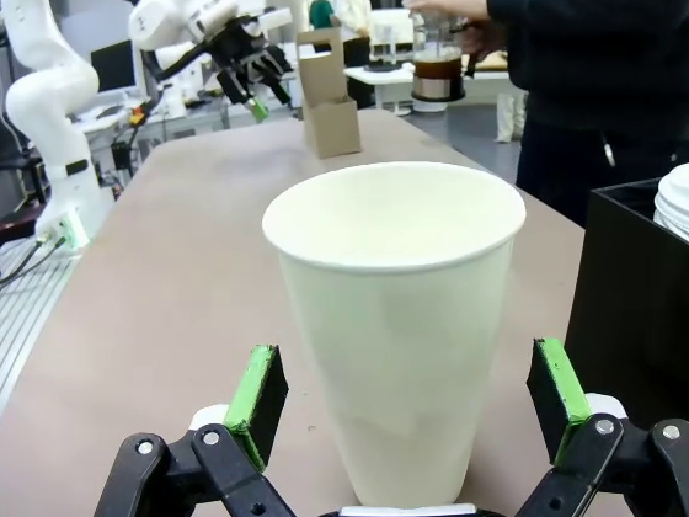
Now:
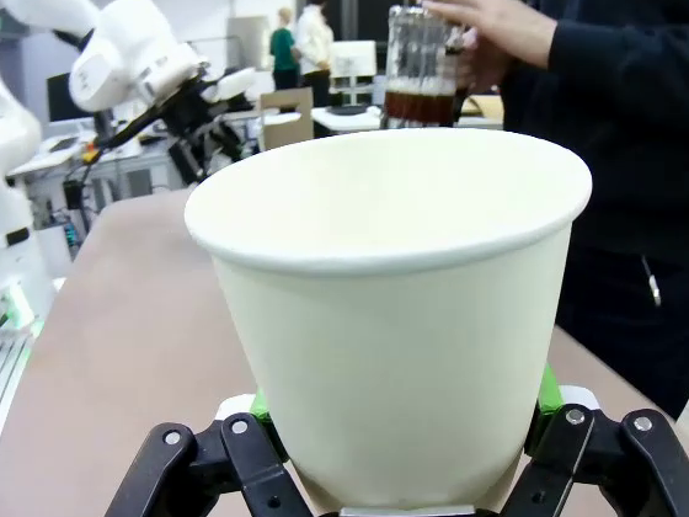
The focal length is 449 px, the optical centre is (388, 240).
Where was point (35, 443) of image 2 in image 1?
[89, 295]
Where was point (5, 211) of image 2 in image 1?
[66, 145]
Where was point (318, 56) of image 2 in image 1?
[357, 23]
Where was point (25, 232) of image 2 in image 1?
[83, 163]
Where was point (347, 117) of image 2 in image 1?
[383, 73]
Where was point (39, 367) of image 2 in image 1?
[98, 249]
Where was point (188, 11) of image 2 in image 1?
out of view
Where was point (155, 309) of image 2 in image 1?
[202, 204]
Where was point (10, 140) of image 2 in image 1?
[71, 84]
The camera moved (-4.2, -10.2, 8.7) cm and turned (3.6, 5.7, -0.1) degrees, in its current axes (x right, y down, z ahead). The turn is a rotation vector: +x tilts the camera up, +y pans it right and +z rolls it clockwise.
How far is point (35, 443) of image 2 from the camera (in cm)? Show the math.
Match in image 1: (89, 295)
Lens distortion: too large to triangulate
Estimated depth ≈ 28.5 cm
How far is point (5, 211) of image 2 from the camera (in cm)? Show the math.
Match in image 1: (66, 145)
Lens distortion: too large to triangulate
Estimated depth ≈ 59.7 cm
